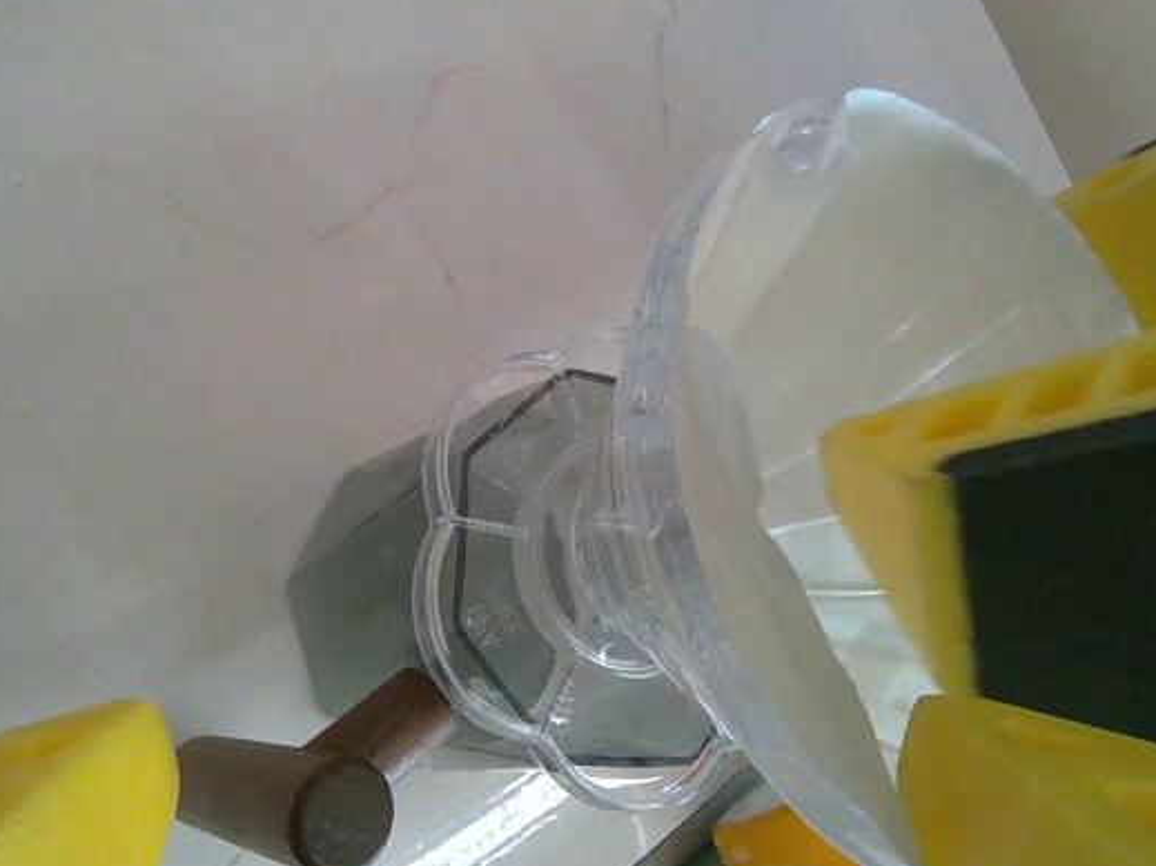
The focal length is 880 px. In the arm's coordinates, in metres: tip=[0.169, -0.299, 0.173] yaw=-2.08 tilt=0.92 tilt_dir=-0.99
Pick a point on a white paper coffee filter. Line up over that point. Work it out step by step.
White paper coffee filter: pixel (900, 263)
Spot straight below the gripper: (325, 739)
Error right in the picture ≈ 0.065 m
Error up in the picture ≈ 0.071 m
Picture right, in the arm's axes = (cos(yaw), sin(yaw)) = (cos(-2.08), sin(-2.08)) = (-0.487, -0.873)
Picture up, in the arm's axes = (-sin(yaw), cos(yaw)) = (0.873, -0.487)
Move = error right × picture right + error up × picture up = 0.065 × (-0.487, -0.873) + 0.071 × (0.873, -0.487) = (0.030, -0.091) m
Target = tip + move = (0.169, -0.299) + (0.030, -0.091) = (0.199, -0.390) m
Distance to move = √(0.030² + (-0.091)²) = 0.096 m
Already lined up (within 0.02 m)? 0.096 ≥ 0.02, so no
